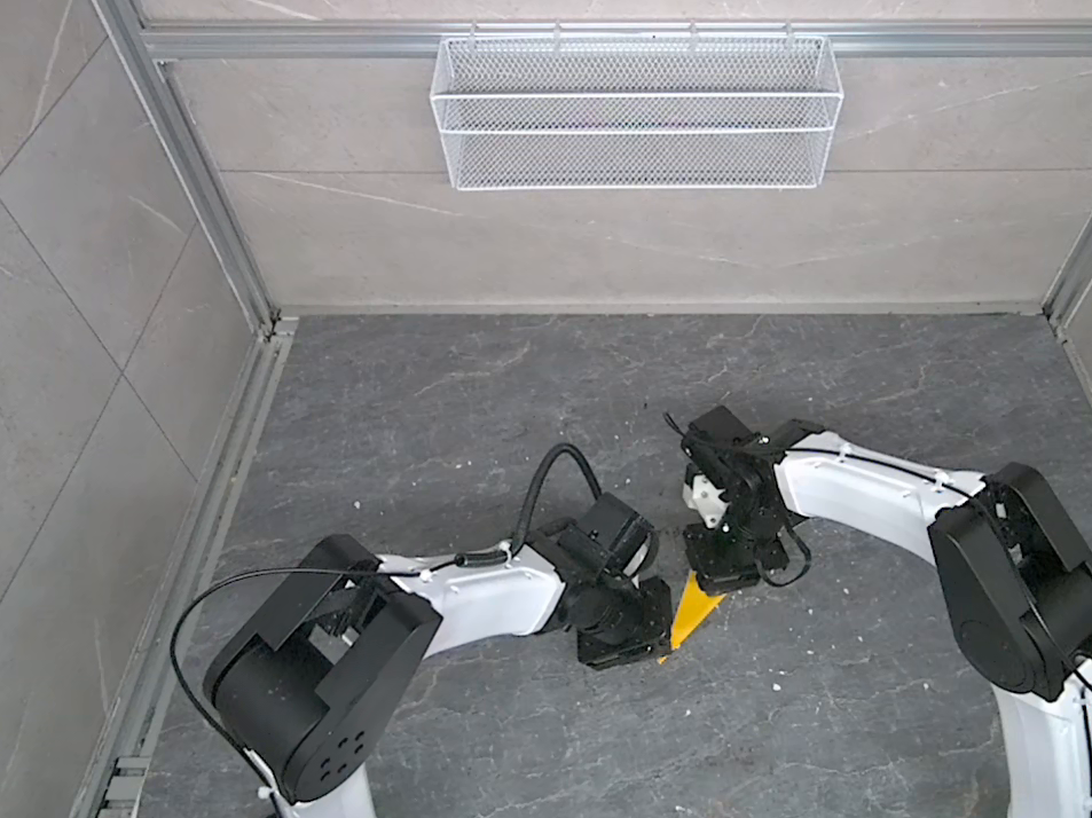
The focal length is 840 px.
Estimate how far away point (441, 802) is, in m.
0.809
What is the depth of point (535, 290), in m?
1.250
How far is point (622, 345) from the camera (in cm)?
120.1
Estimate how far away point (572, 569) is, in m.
0.688
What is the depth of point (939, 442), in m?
1.086
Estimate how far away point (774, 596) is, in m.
0.950
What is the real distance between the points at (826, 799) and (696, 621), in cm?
21.5
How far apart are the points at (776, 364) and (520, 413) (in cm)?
36.4
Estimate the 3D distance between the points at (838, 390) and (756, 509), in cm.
43.2
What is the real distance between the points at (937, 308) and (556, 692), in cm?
80.3
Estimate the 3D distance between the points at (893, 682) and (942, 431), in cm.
36.0
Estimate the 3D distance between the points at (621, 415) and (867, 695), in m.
0.455
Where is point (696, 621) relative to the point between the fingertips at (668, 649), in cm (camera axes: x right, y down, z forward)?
3.2, -2.4, 2.1
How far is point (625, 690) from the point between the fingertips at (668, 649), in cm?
6.4
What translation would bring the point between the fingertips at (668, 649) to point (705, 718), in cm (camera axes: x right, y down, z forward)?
3.5, 5.8, -4.4
